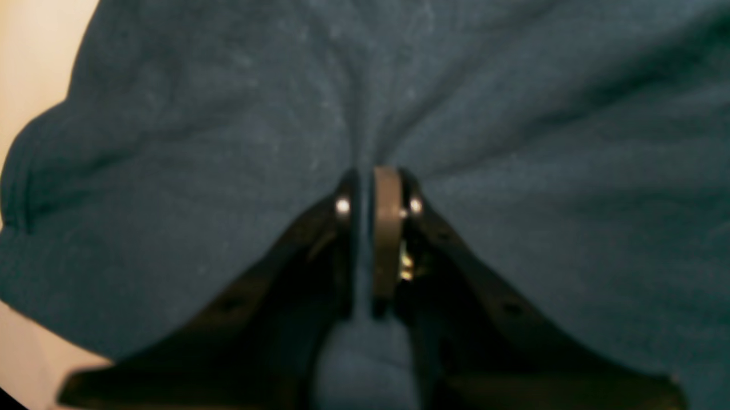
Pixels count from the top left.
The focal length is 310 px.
Question: How much is the distance from the spot at pixel column 54, row 66 to the spot at pixel column 491, row 309? (in centimeters)
Answer: 20.7 cm

Question: Which has the larger distance to the camera, the spot at pixel column 433, row 229 or the spot at pixel column 214, row 309?
Answer: the spot at pixel column 433, row 229

Question: Which of the spot at pixel column 156, row 356 and the spot at pixel column 54, row 66 is at the front, depth-wise?
Answer: the spot at pixel column 156, row 356

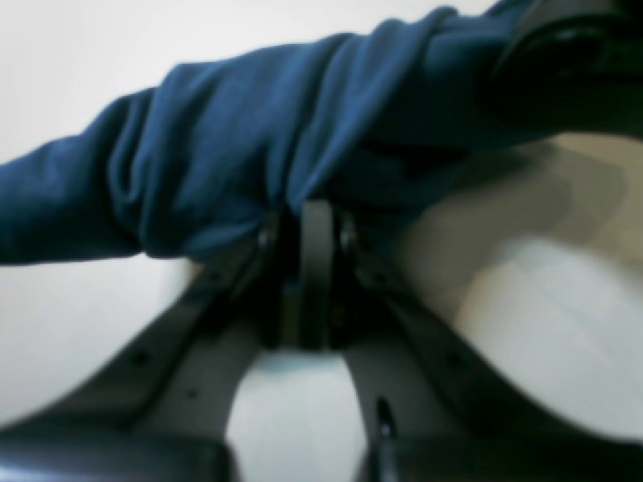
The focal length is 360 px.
Question: How much is the distance from the spot at pixel column 26, row 272 to the spot at pixel column 254, row 185? (in centimeters)
Answer: 20.0 cm

Question: Which of the spot at pixel column 163, row 106 and the spot at pixel column 26, row 272 is at the front, depth-wise?
Answer: the spot at pixel column 163, row 106

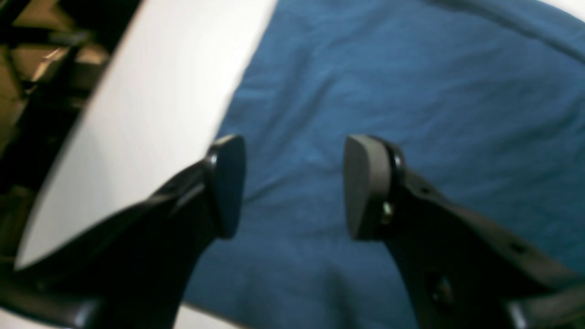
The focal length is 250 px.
Question: How much is the distance from the spot at pixel column 231, row 297 to the spot at pixel column 500, row 58? (in centimeters)
Answer: 33.0 cm

Question: Which of the spot at pixel column 207, row 305 and the spot at pixel column 187, row 17 is at the front, depth-wise?
Answer: the spot at pixel column 207, row 305

